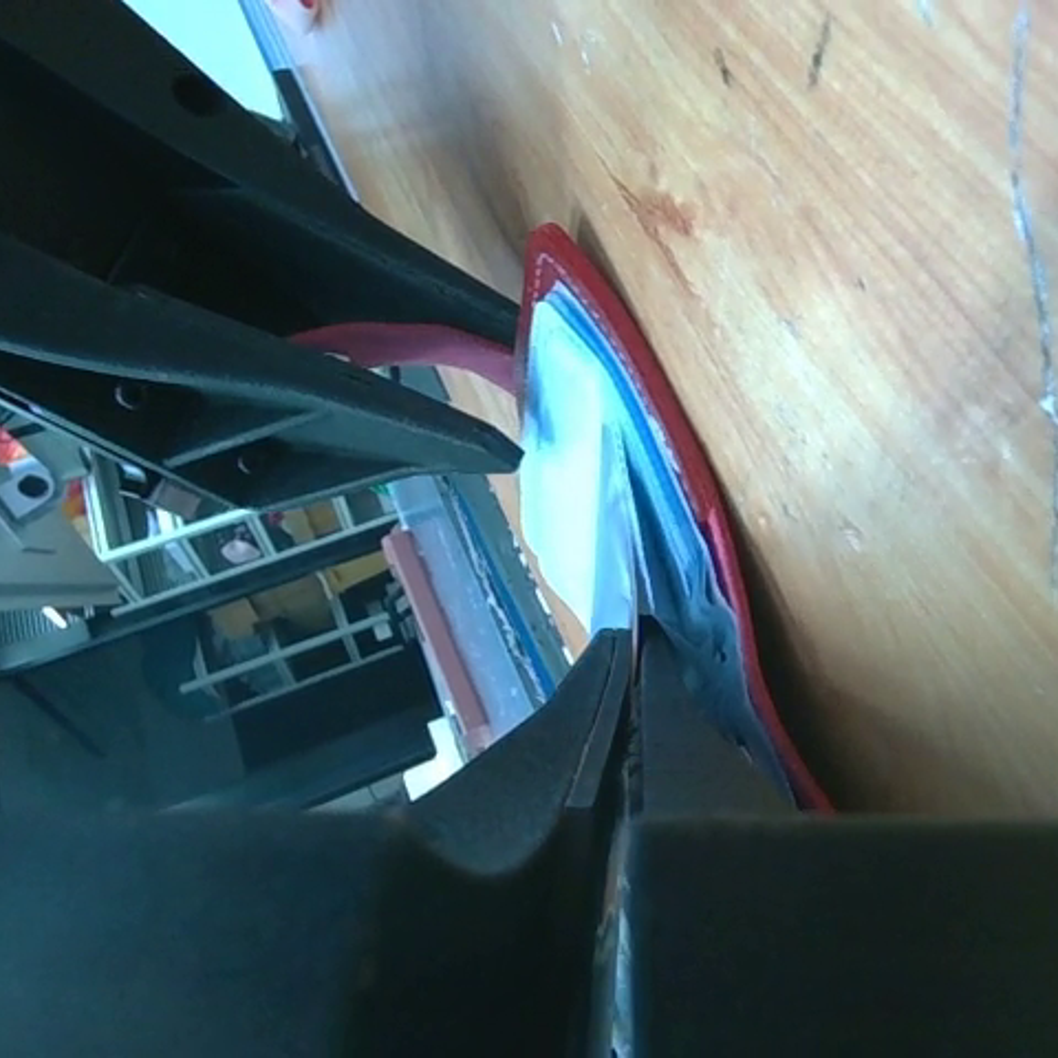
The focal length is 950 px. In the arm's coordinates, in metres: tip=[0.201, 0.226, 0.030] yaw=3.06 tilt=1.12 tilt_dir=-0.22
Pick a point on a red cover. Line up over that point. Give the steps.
Red cover: at (558, 263)
Going straight down, the gripper lands at: (718, 616)
Error right in the picture ≈ -0.046 m
Error up in the picture ≈ 0.042 m
Picture right, in the arm's axes = (cos(yaw), sin(yaw)) = (cos(3.06), sin(3.06)) = (-0.997, 0.082)
Picture up, in the arm's axes = (-sin(yaw), cos(yaw)) = (-0.082, -0.997)
Move = error right × picture right + error up × picture up = -0.046 × (-0.997, 0.082) + 0.042 × (-0.082, -0.997) = (0.042, -0.046) m
Target = tip + move = (0.201, 0.226) + (0.042, -0.046) = (0.243, 0.180) m
Length of the move = √(0.042² + (-0.046)²) = 0.062 m
Already lined up (within 0.02 m)? 0.062 ≥ 0.02, so no
